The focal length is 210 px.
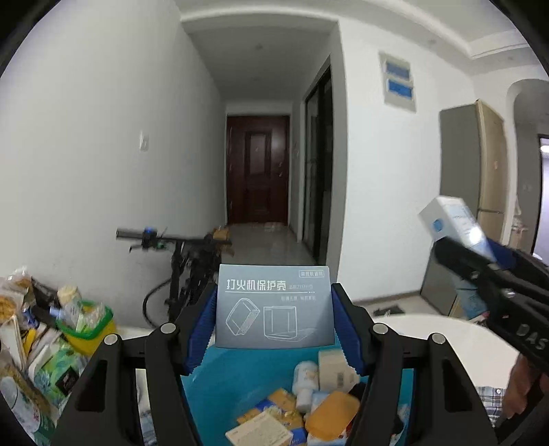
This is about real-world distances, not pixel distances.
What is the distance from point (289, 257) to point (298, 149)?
1726mm

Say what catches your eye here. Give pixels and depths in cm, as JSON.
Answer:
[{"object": "bicycle", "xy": [185, 261], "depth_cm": 75.3}, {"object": "blue basin", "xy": [220, 388], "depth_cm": 21.7}, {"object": "grey box", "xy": [275, 305], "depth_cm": 10.5}]

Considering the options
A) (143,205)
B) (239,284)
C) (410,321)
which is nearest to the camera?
(239,284)

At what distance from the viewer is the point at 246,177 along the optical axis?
395.3cm

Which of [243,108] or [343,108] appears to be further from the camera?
[243,108]

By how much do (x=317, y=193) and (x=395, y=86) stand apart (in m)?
1.51

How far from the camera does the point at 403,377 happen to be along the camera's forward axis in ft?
0.69

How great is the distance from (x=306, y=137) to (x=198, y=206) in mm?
1801

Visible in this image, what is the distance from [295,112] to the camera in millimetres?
3186

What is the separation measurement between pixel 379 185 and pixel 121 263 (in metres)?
1.68

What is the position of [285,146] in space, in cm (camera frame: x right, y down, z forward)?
(21.8, -163.7, 381.2)

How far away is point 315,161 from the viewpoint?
2455 mm

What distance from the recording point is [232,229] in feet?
12.83

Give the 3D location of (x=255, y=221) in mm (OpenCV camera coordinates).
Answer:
(-363, -213, 4216)

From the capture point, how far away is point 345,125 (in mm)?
1276

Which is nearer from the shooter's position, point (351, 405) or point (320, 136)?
point (351, 405)

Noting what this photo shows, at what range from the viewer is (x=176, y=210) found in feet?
5.23

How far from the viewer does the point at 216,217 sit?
3.24 metres
